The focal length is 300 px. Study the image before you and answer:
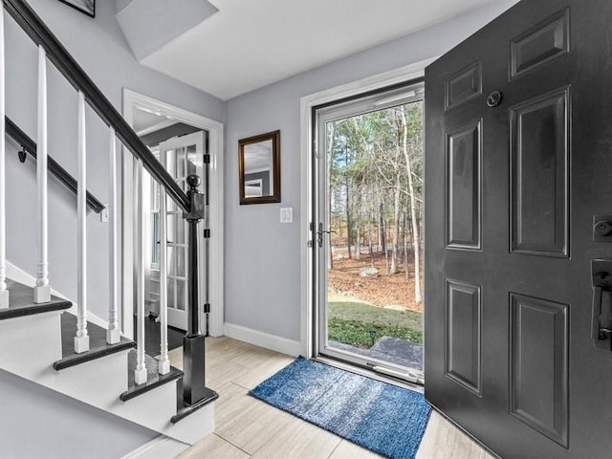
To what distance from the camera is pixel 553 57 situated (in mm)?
1172

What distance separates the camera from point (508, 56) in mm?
1339

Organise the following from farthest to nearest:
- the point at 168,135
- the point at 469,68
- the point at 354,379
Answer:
the point at 168,135 > the point at 354,379 > the point at 469,68

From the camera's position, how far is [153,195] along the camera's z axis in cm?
375

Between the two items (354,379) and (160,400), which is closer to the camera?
(160,400)

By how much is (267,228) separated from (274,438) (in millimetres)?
1601

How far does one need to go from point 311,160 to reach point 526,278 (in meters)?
1.66

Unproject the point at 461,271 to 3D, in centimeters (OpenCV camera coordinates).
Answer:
(81, 22, 157)

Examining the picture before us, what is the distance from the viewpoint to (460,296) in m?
1.58

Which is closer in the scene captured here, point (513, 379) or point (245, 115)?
point (513, 379)

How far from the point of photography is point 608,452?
40.3 inches

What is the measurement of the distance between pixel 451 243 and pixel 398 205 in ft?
1.95

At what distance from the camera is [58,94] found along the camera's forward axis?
1.91 metres

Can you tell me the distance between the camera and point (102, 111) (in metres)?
1.14

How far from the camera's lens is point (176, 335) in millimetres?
3055

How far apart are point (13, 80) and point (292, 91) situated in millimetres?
1787

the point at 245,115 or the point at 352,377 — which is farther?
the point at 245,115

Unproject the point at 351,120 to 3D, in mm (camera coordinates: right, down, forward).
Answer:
(356, -858, 2363)

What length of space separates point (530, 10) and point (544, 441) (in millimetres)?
1761

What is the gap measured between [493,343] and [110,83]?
288 centimetres

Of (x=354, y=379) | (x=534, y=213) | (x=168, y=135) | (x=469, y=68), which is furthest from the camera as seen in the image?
(x=168, y=135)

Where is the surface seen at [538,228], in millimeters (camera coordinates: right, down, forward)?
(957, -6, 1239)

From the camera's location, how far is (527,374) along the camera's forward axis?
1281 millimetres
